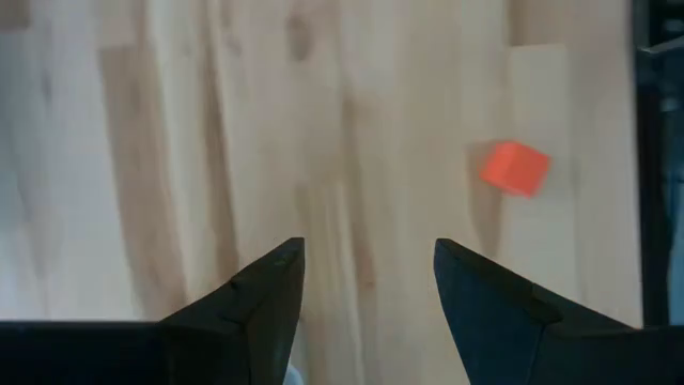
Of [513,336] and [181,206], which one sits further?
[181,206]

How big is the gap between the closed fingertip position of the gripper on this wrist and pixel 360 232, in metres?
0.158

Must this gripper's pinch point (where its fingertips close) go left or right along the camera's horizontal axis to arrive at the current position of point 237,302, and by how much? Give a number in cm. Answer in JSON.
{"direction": "left", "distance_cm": 3.0}

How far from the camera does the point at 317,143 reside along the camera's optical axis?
10.32 inches

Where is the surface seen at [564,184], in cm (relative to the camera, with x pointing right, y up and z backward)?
(17.2, 0.9, -26.8)

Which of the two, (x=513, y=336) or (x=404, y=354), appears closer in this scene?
(x=513, y=336)

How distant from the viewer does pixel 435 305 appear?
0.894 feet

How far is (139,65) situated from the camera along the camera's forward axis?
0.838 feet

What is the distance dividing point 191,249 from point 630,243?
34.5 centimetres

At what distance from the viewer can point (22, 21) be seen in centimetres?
25.2

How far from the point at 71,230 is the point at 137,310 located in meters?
0.079

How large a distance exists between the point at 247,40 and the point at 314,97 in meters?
0.065

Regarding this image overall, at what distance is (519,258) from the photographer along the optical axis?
271 mm

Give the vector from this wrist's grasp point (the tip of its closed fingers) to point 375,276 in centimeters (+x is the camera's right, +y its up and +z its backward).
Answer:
(1.4, -4.4, -16.0)

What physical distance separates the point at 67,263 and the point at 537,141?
1.226 ft

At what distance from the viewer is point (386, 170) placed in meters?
0.264

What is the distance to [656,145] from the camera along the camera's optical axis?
0.266 meters

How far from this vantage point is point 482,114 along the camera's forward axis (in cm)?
26.3

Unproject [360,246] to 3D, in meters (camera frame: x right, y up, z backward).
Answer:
(0.013, -0.039, -0.268)

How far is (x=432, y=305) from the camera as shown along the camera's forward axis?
0.273 meters

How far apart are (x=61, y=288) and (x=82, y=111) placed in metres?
0.137

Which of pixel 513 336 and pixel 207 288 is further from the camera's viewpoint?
pixel 207 288

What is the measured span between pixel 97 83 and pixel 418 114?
24.1 cm

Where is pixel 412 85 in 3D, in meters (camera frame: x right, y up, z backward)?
(0.051, 0.083, -0.260)

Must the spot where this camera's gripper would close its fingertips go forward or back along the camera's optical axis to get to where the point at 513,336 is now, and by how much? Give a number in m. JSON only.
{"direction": "back", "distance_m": 0.043}
